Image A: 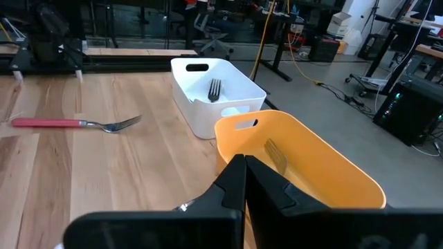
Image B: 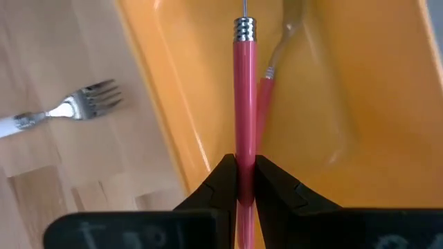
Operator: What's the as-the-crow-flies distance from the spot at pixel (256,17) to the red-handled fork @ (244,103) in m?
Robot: 0.110 m
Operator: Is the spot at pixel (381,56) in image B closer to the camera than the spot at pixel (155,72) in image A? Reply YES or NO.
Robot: YES
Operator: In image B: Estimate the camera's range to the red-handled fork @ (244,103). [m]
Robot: 0.088 m
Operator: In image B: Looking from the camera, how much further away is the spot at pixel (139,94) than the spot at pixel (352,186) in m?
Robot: 0.026 m
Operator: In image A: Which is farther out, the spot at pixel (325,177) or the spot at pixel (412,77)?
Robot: the spot at pixel (412,77)
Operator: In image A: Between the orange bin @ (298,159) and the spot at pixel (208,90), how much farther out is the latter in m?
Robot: 0.188 m
